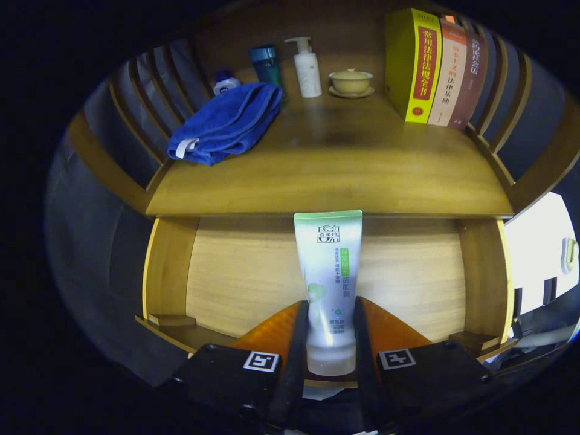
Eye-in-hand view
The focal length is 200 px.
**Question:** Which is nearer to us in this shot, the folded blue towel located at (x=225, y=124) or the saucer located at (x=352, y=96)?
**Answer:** The folded blue towel, by the look of it.

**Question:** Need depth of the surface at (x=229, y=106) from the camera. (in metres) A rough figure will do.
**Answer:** Roughly 0.25 m.

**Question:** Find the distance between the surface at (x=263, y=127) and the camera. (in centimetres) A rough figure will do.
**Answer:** The camera is 26 cm from the surface at (x=263, y=127).

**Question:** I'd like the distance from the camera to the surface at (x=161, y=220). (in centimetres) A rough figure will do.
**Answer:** 29 cm.

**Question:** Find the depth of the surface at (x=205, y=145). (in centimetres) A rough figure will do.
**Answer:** That's 25 cm.

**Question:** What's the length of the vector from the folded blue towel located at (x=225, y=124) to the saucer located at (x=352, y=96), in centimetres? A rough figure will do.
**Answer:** Around 22 cm, point to point.

